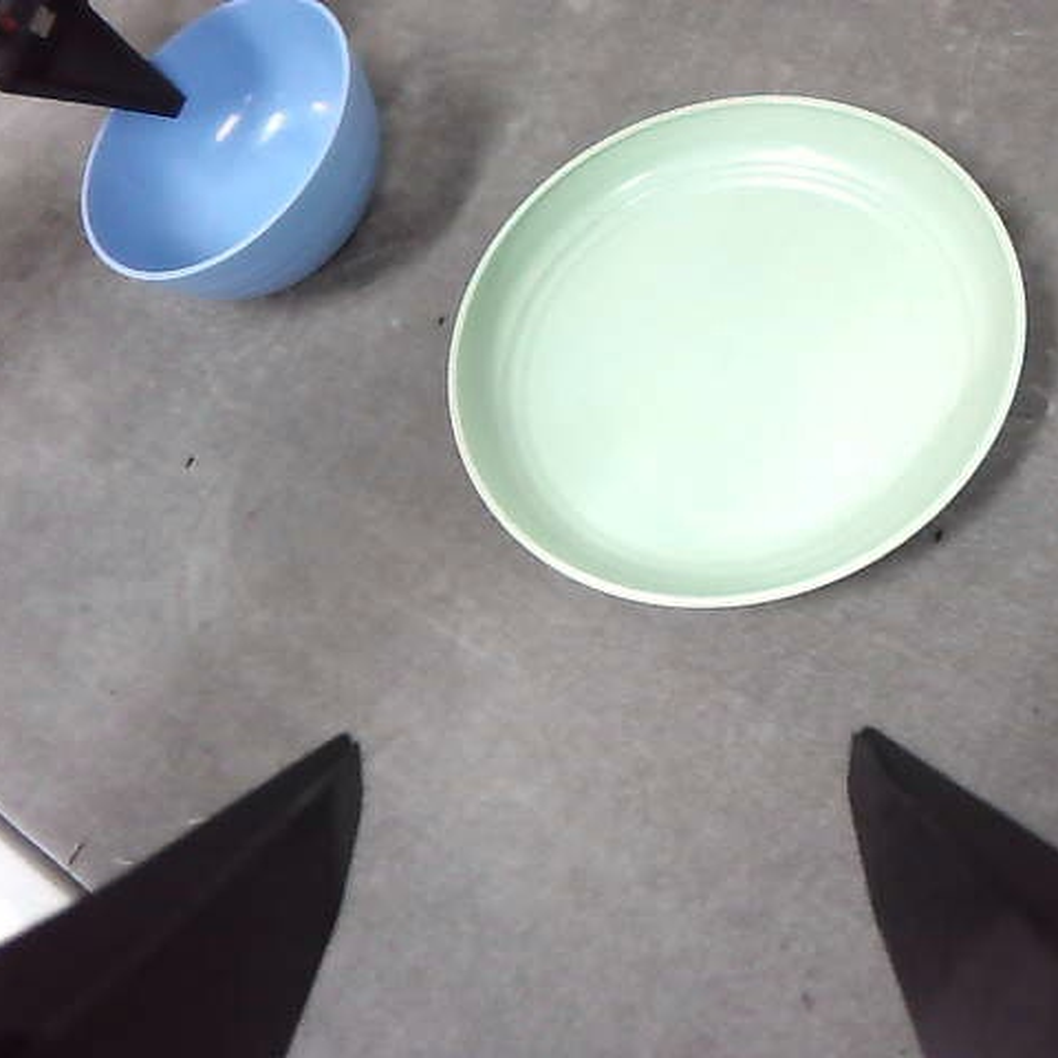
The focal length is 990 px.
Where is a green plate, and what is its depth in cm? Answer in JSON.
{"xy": [735, 353], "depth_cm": 36.5}
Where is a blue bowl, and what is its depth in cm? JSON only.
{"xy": [225, 199], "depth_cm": 45.2}
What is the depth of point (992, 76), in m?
0.38
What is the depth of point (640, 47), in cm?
43.5
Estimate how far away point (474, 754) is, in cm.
34.3
